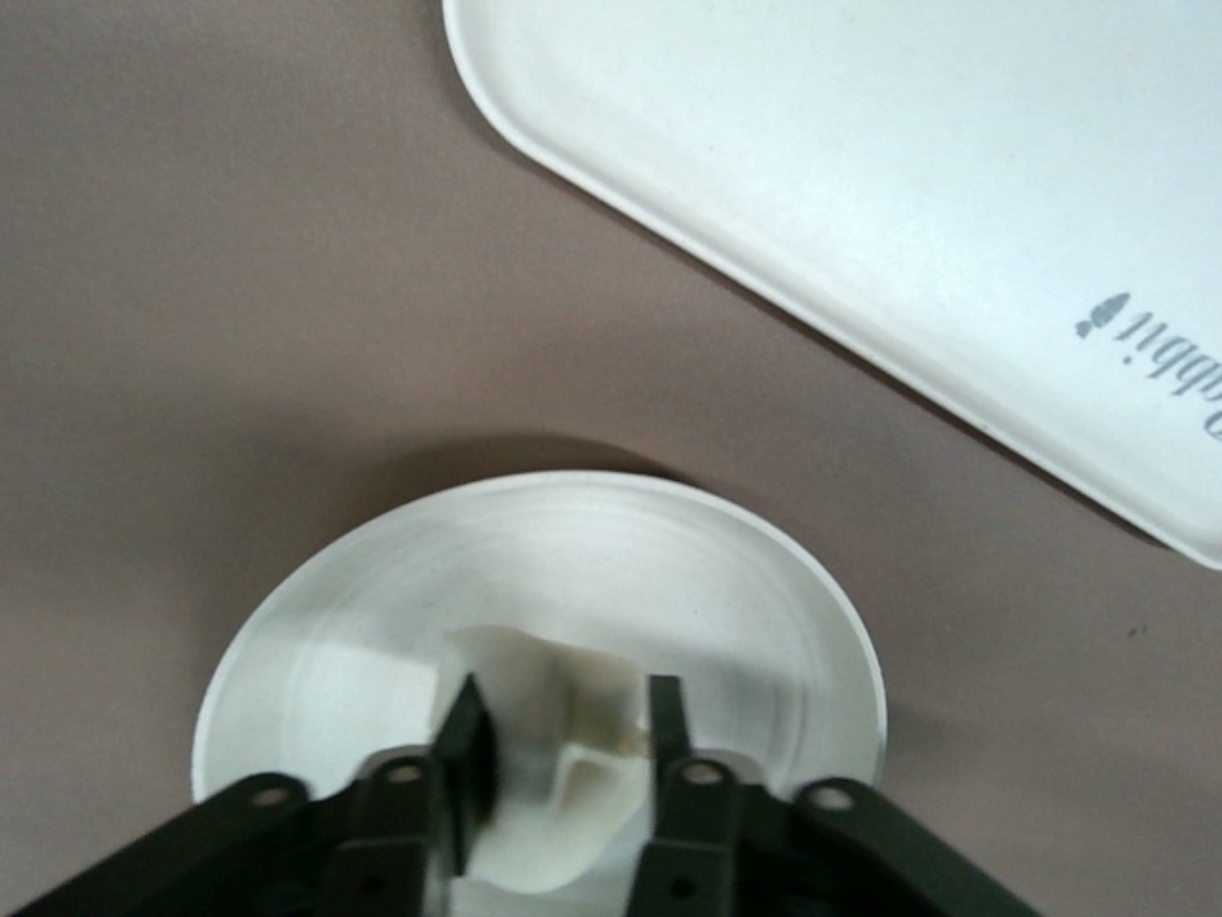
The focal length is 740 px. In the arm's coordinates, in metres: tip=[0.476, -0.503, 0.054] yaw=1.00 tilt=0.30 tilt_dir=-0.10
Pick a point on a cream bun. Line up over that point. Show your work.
Cream bun: pixel (571, 767)
Spot straight below the gripper: (570, 746)
Offset right in the image ≈ -0.001 m
Offset up in the image ≈ 0.015 m (measured in the arm's xy plane; from this camera angle, the point appears below the landing spot)
Image right, in the arm's axes = (cos(yaw), sin(yaw)) = (cos(1.00), sin(1.00)) = (0.540, 0.841)
Image up, in the arm's axes = (-sin(yaw), cos(yaw)) = (-0.841, 0.540)
Move = offset right * image right + offset up * image up = -0.001 * (0.540, 0.841) + 0.015 * (-0.841, 0.540) = (-0.013, 0.007) m
Goal = tip + move = (0.476, -0.503) + (-0.013, 0.007) = (0.463, -0.496) m
Distance to move = sqrt((-0.013)^2 + 0.007^2) = 0.015 m
Already lined up (within 0.02 m)? 0.015 < 0.02, so yes
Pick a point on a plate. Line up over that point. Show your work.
Plate: pixel (573, 574)
Spot straight below the gripper: (570, 746)
Offset right in the image ≈ 0.005 m
Offset up in the image ≈ 0.016 m
Image right, in the arm's axes = (cos(yaw), sin(yaw)) = (cos(1.00), sin(1.00)) = (0.540, 0.841)
Image up, in the arm's axes = (-sin(yaw), cos(yaw)) = (-0.841, 0.540)
Move = offset right * image right + offset up * image up = 0.005 * (0.540, 0.841) + 0.016 * (-0.841, 0.540) = (-0.011, 0.013) m
Goal = tip + move = (0.476, -0.503) + (-0.011, 0.013) = (0.465, -0.490) m
Distance to move = sqrt((-0.011)^2 + 0.013^2) = 0.017 m
Already lined up (within 0.02 m)? 0.017 < 0.02, so yes
